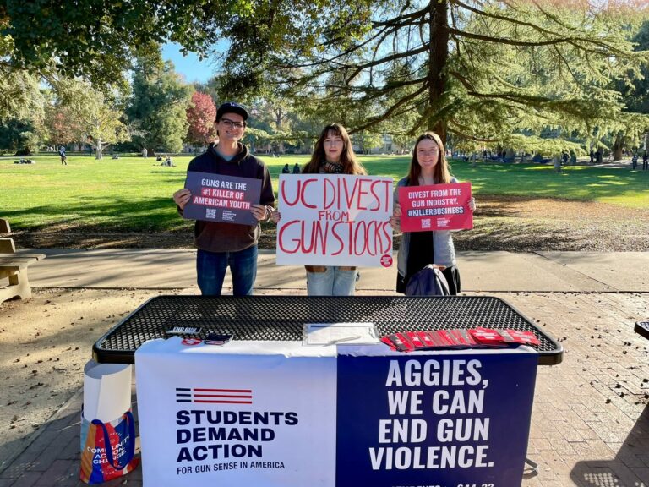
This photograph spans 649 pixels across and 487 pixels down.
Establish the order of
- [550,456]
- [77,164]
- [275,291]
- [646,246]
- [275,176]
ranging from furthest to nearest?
[77,164], [275,176], [646,246], [275,291], [550,456]

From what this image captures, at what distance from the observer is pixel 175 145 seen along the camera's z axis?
226 feet

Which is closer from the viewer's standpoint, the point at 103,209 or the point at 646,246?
the point at 646,246

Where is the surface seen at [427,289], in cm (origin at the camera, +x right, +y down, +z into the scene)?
(73, 33, 327)

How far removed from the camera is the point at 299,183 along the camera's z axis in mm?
3645

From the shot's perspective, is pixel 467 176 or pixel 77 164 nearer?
pixel 467 176

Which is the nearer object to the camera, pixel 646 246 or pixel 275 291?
pixel 275 291

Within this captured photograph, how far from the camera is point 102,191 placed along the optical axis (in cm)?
1975

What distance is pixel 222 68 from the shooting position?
10922 millimetres

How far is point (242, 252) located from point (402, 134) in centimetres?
998

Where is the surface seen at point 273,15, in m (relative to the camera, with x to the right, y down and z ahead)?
(-0.96, -4.28, 8.62)

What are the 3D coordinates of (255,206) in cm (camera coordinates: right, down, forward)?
(-51, -27, 338)

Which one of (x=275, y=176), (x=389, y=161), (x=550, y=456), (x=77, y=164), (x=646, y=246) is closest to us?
(x=550, y=456)

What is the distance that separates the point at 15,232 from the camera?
1055cm

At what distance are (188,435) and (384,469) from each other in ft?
3.12

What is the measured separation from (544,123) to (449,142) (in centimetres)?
309

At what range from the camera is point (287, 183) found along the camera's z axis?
363 cm

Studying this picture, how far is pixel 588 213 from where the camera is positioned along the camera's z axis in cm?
1412

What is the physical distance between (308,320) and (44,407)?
7.41 ft

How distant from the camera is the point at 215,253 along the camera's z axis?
350 centimetres

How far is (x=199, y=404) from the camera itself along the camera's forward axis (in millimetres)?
2164

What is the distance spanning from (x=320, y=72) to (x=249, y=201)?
29.0 ft

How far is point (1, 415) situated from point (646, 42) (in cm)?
4146
